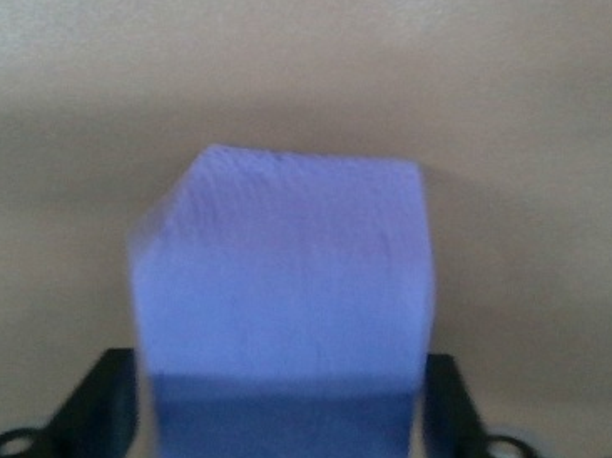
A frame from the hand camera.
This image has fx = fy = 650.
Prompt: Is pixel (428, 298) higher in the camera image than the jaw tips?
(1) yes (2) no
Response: (1) yes

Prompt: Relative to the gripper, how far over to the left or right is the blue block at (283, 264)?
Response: 0.1 in to the right

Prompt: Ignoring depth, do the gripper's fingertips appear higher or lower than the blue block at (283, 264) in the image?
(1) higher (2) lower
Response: (2) lower

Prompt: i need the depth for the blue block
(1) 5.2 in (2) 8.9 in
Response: (1) 5.2 in

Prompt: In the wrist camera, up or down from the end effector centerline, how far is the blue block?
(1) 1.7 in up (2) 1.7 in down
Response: (1) 1.7 in up

